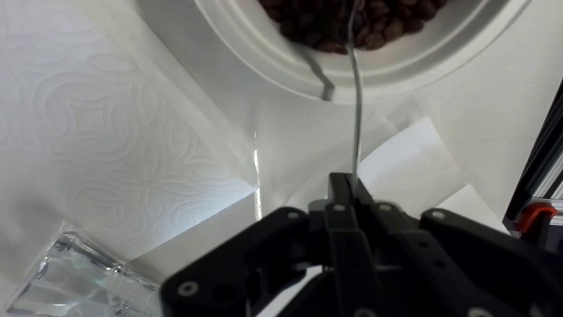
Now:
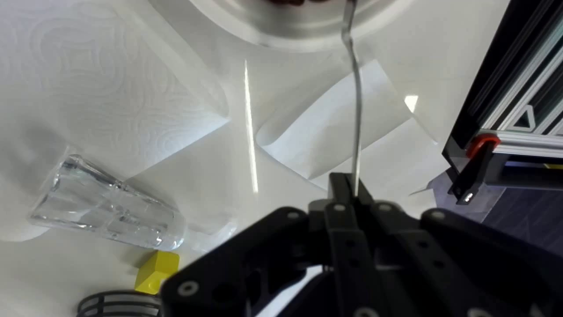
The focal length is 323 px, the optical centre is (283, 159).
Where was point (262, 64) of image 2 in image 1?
[296, 125]
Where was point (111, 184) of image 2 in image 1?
[109, 267]
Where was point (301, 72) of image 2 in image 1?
[340, 133]
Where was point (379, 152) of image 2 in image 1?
hidden
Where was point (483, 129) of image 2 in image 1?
[535, 198]
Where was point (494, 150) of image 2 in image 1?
[551, 222]
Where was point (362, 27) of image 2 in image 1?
[427, 74]
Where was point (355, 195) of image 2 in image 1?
on the gripper
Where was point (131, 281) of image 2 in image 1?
out of view
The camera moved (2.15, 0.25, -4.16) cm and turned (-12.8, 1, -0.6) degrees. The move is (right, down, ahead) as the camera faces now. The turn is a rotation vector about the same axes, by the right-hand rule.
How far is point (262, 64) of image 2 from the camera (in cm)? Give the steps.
In image 1: (296, 125)
Lens distortion: small
Corrected for the turn = (296, 125) rotated by (12.8, -1, 0.6) degrees = (292, 49)
Disparity in x = 292 - 262 = 30 px
Pixels from centre = 292 - 283 = 9 px
Depth = (focal length * move right - pixels from centre * move ahead) / disparity = (323 * 2.15 - 9 * (-4.16)) / 30 = (694.45 - (-37.44)) / 30 = 731.89 / 30 = 24.4 cm
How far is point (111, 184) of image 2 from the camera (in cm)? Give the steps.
In image 1: (109, 267)
Lens distortion: small
Corrected for the turn = (109, 267) rotated by (12.8, -1, 0.6) degrees = (109, 190)
Disparity in y = 190 - 184 = 6 px, too small to triangulate
Depth: about 30.2 cm
